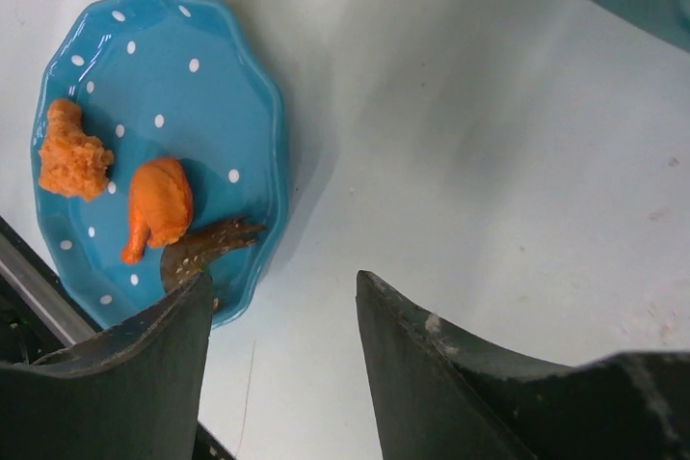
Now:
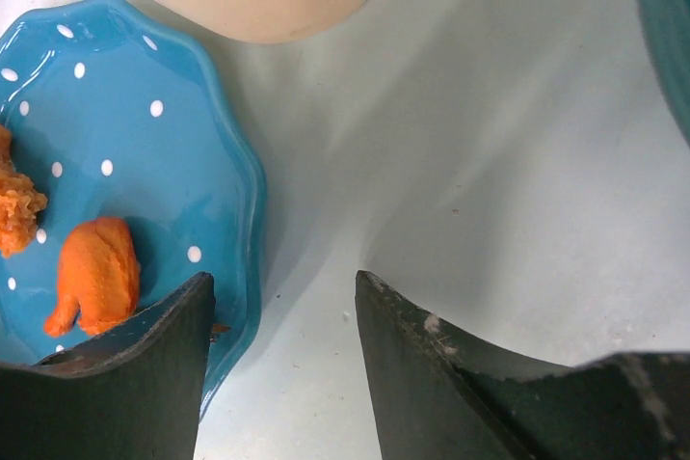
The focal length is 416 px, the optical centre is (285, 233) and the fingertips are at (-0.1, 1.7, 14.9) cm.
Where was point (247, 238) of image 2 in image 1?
[273, 156]
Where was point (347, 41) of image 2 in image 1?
out of view
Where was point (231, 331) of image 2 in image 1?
[267, 230]
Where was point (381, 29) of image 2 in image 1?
out of view
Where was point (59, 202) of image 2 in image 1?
[123, 156]
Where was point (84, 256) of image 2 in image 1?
[149, 183]
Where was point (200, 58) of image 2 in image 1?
[225, 13]
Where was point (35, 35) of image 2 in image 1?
[96, 23]
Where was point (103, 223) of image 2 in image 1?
[161, 160]
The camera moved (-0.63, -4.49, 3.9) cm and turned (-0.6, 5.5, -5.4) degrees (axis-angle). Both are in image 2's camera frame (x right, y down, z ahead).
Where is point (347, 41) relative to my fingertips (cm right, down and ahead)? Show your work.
In image 1: out of view, so can't triangulate
Depth by eye ~ 14.9 cm
Right of the camera = (x - centre x) * depth / focal length = (347 - 285) * 14.9 / 416 = 2.2 cm
Down from the camera = (y - centre y) * depth / focal length = (41 - 233) * 14.9 / 416 = -6.9 cm
From the fingertips = (right, down, depth) - fingertips = (2.2, -6.9, 14.9) - (-0.1, 1.7, 14.9) = (2.3, -8.6, 0.0) cm
Between the fingers? no
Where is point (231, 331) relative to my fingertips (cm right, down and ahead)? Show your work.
In image 1: (267, 230)
Lens distortion: small
Corrected for the turn = (267, 230) rotated by (0.6, -5.5, 5.4) degrees = (227, 222)
Disparity in y = 222 - 331 = -109 px
Pixels from centre = 222 - 233 = -11 px
Depth = (focal length * move down - pixels from centre * move ahead) / disparity = (416 * (-4.49) - (-11) * 3.9) / (-109) = (-1867.84 - (-42.9)) / (-109) = -1824.94 / (-109) = 16.7 cm
Right of the camera = (x - centre x) * depth / focal length = (231 - 285) * 16.7 / 416 = -2.2 cm
Down from the camera = (y - centre y) * depth / focal length = (331 - 233) * 16.7 / 416 = 3.9 cm
From the fingertips = (right, down, depth) - fingertips = (-2.2, 3.9, 16.7) - (-0.1, 1.7, 14.9) = (-2.1, 2.2, 1.8) cm
Between the fingers? no
